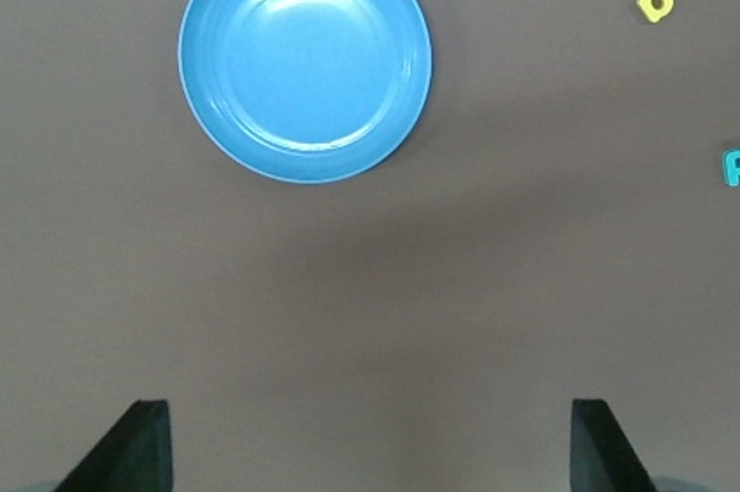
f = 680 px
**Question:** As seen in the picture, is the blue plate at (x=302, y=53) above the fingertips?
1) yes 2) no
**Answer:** 1

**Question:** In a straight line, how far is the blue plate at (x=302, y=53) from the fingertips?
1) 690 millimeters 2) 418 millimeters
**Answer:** 2

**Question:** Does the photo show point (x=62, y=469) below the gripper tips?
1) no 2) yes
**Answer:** 2

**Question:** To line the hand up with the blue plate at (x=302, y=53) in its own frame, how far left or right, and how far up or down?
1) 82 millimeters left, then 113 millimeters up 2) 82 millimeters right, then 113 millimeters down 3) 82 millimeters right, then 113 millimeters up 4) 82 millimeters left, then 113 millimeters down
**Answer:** 1

